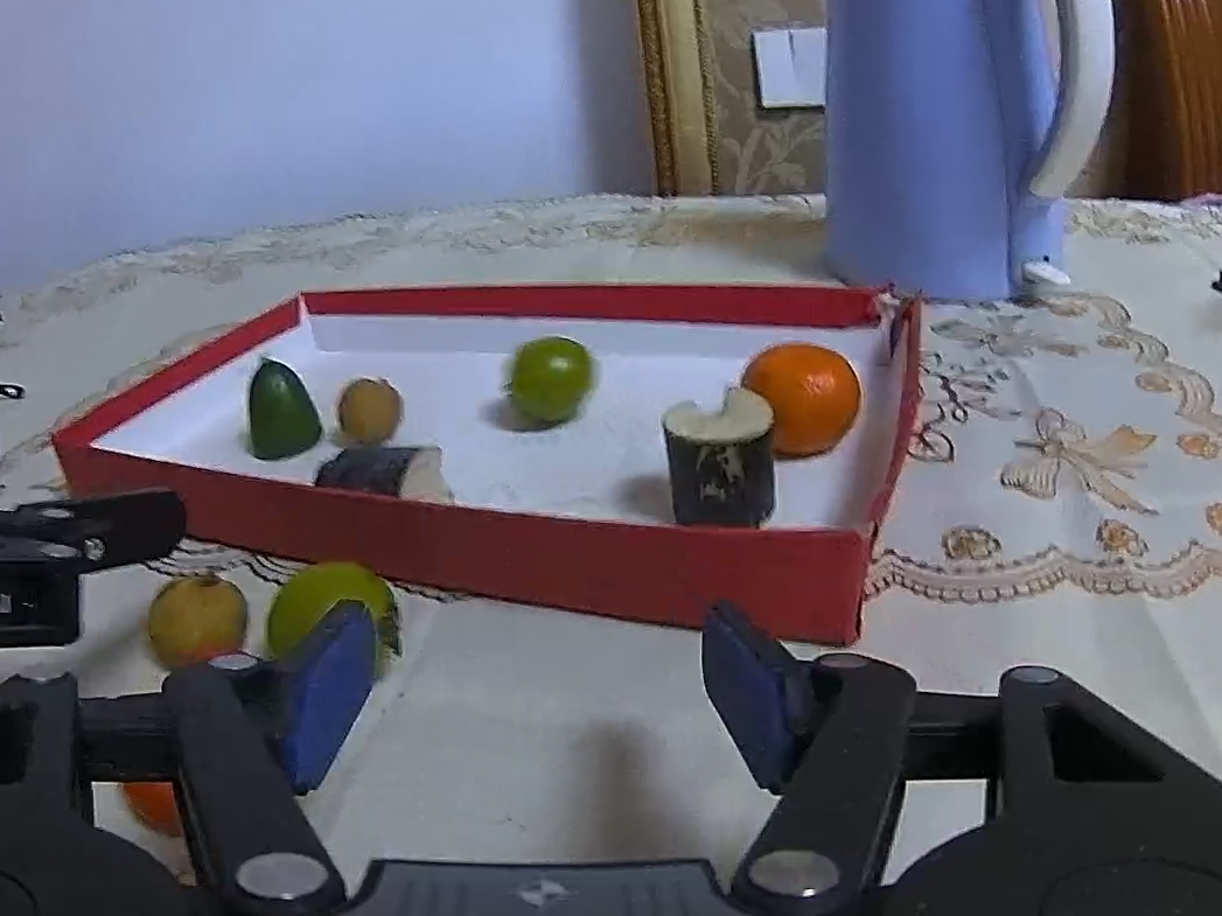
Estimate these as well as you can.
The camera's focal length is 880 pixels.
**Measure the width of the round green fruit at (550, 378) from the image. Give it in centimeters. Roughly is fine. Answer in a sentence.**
Measured across, the round green fruit at (550, 378) comes to 4 centimeters.

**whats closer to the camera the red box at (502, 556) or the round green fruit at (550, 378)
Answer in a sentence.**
From the camera's viewpoint, the closer of the red box at (502, 556) and the round green fruit at (550, 378) is the red box.

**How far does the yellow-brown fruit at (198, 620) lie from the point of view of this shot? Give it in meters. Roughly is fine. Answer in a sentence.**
The yellow-brown fruit at (198, 620) is at a depth of 0.22 meters.

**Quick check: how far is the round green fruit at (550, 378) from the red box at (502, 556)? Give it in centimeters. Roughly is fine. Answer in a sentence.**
A straight line from the round green fruit at (550, 378) to the red box at (502, 556) would be 12 centimeters long.

